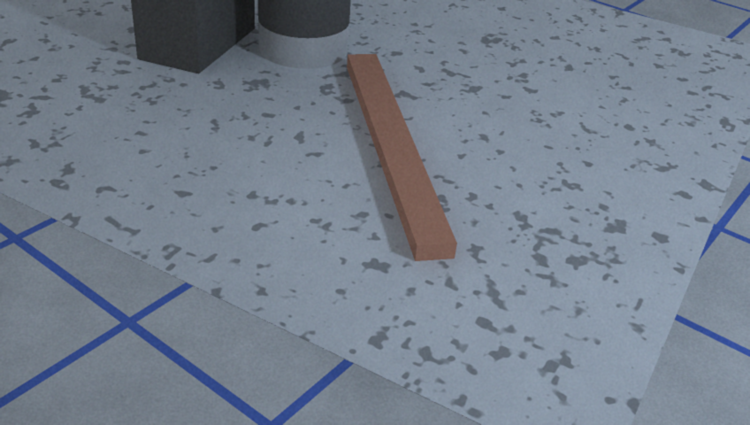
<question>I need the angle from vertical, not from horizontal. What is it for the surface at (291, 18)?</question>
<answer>About 0 deg.</answer>
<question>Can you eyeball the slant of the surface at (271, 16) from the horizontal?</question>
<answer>About 90 deg.</answer>
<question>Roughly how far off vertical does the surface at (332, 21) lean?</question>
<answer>About 0 deg.</answer>
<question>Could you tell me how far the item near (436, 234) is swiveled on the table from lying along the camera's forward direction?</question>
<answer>About 14 deg.</answer>
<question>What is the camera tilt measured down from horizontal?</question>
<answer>About 36 deg.</answer>
